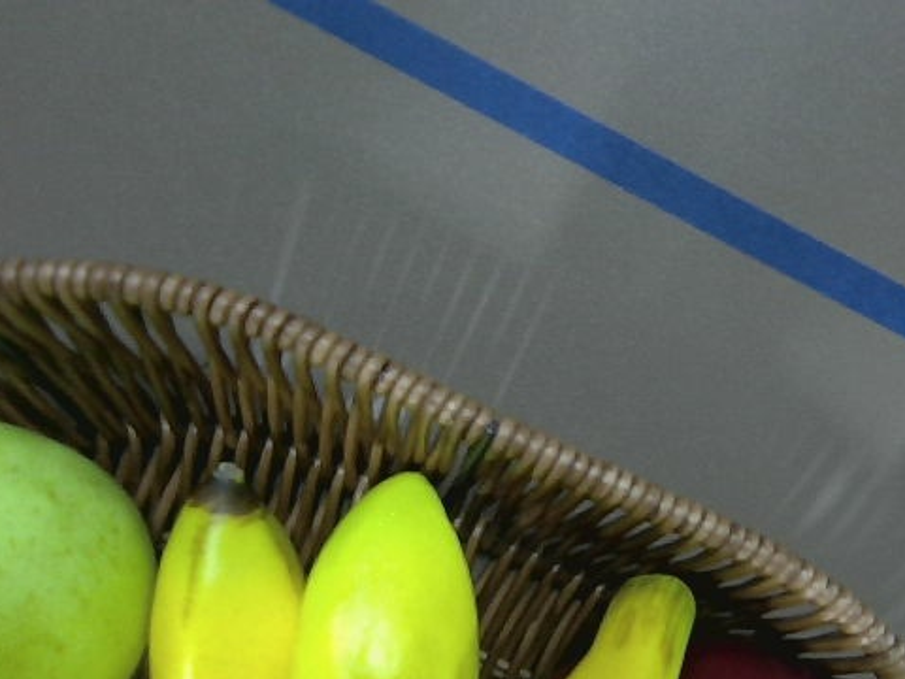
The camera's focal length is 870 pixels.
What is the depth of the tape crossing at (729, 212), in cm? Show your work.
Actual size ≈ 1.0 cm
Edges: (716, 237), (738, 196)
Apparent size = √((738 - 716)² + (237 - 196)²) = 47 px
Depth = focal length × actual size / apparent size = 870 × 1.0 / 47 = 18.5 cm
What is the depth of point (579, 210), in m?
0.196
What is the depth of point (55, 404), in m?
0.190
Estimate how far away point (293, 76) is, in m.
0.189
